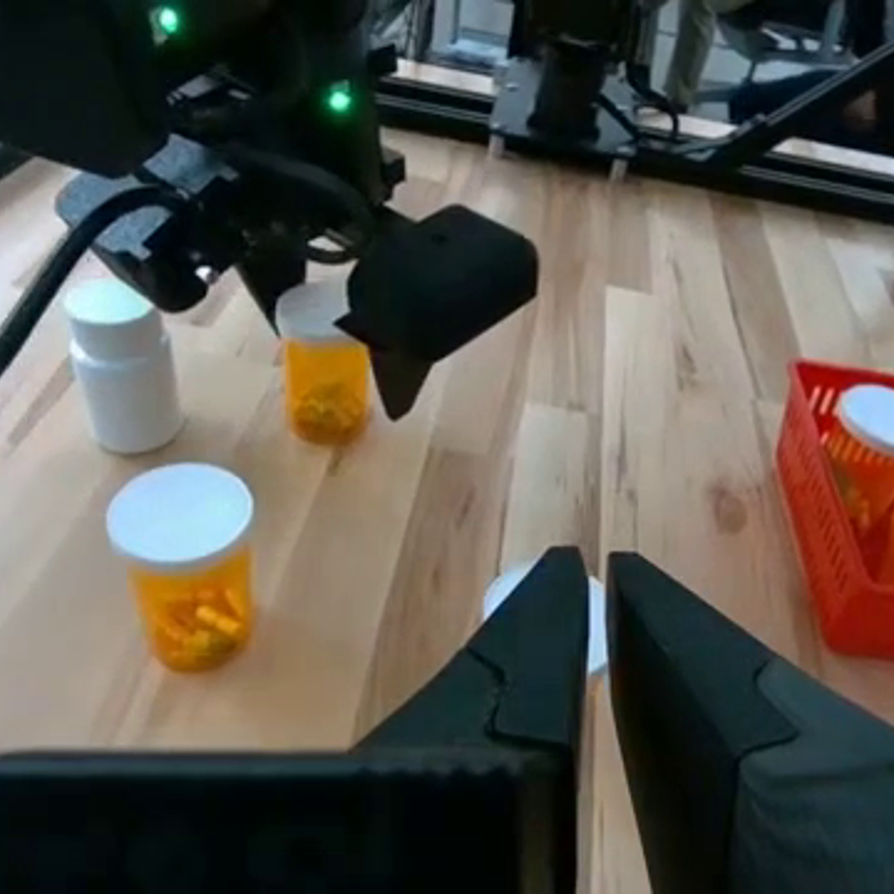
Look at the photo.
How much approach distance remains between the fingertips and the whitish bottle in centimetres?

23.1 centimetres

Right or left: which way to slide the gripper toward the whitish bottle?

left

